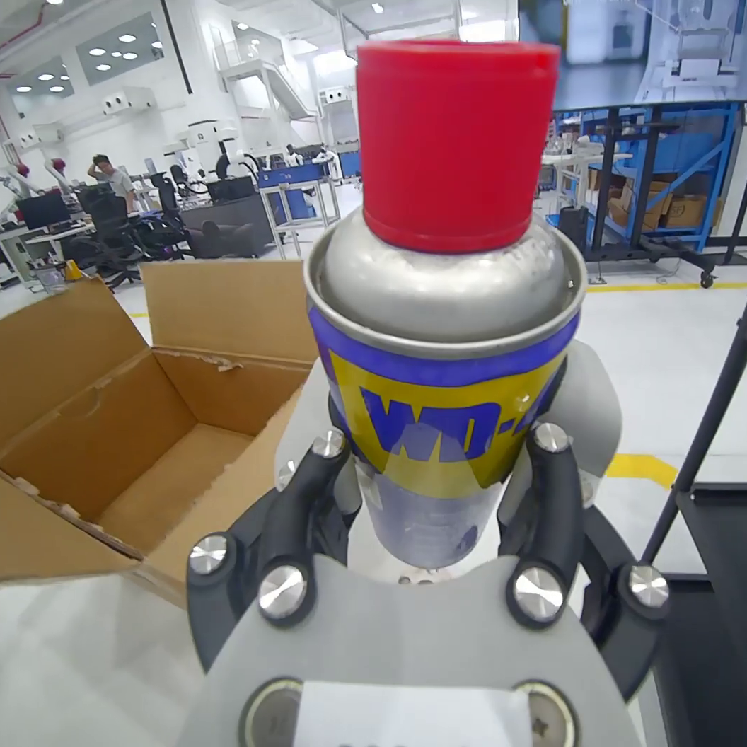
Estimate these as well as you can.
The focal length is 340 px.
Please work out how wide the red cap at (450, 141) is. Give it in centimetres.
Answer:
3.1 centimetres
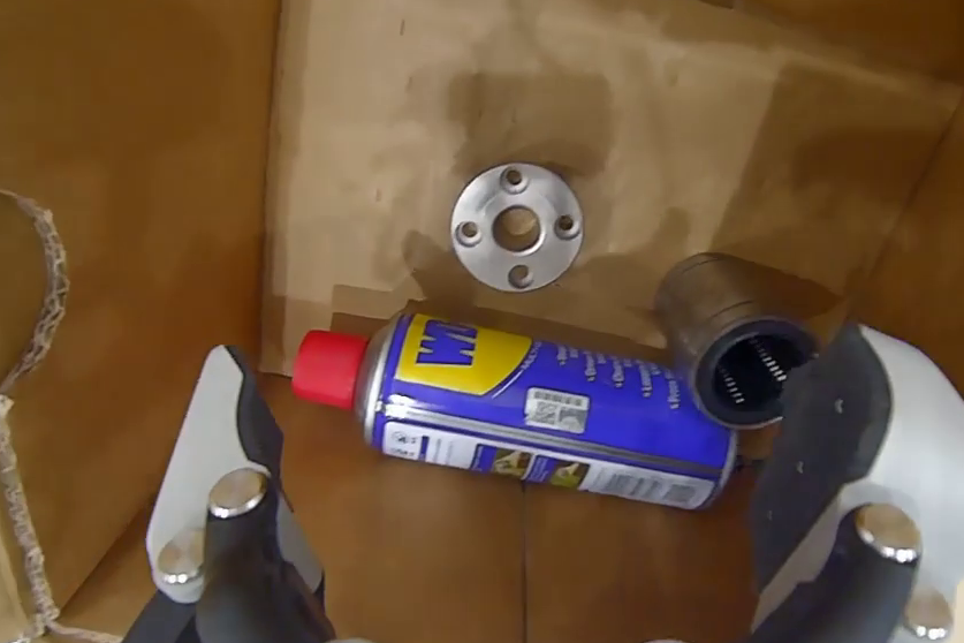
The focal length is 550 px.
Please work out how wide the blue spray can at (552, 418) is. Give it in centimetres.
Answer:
6.0 centimetres
